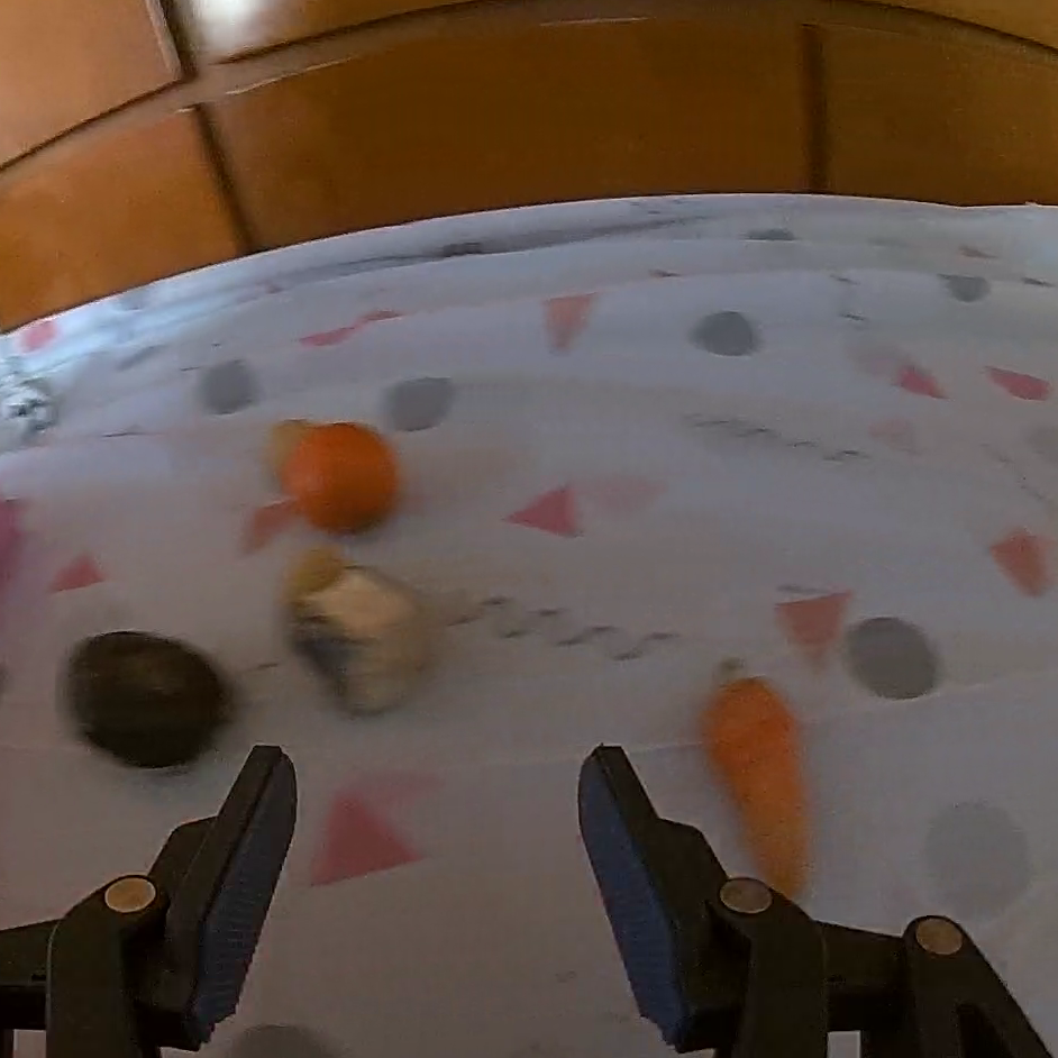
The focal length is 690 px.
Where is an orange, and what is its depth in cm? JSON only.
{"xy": [340, 474], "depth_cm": 22.2}
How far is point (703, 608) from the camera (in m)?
0.188
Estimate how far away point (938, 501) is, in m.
0.194
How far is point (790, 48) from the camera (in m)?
0.293
